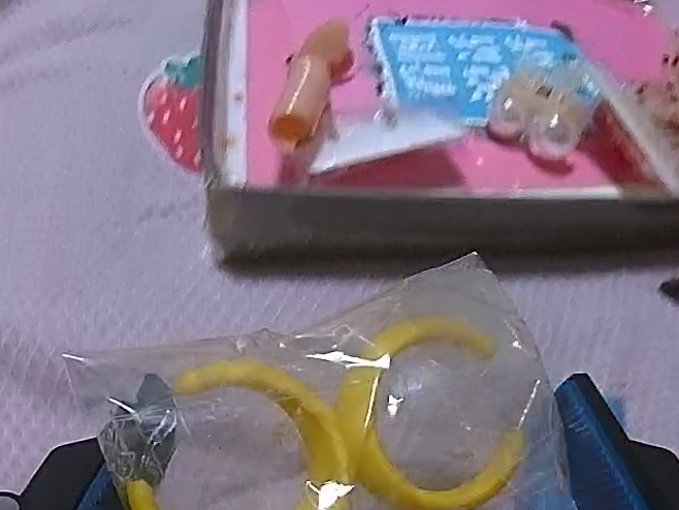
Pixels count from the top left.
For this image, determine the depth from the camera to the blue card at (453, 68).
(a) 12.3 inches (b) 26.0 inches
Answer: a
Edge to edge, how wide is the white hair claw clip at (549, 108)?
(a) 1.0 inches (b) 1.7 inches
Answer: b
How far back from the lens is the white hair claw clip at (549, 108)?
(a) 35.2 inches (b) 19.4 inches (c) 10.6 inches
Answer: c
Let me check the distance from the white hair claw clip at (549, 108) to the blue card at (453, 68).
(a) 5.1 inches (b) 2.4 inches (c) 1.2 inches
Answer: b
